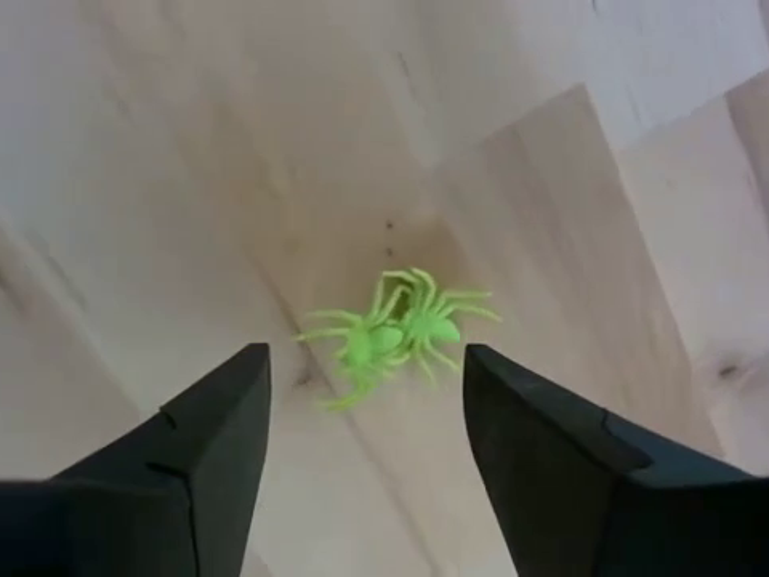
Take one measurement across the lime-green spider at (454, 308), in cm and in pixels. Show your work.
Actual size ≈ 2.4 cm
Endpoints: (404, 330), (489, 293)
Size in pixels = √((489 − 404)² + (330 − 293)²) = 93 px
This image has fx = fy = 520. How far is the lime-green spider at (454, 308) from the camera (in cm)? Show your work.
Depth = focal length × actual size ÷ size in pixels = 520 × 2.4 ÷ 93 = 13.4 cm
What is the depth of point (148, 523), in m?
0.05
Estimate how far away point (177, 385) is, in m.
0.13
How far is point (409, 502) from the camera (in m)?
0.15
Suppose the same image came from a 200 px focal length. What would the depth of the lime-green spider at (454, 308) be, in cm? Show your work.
Depth = focal length × actual size ÷ size in pixels = 200 × 2.4 ÷ 93 = 5.2 cm
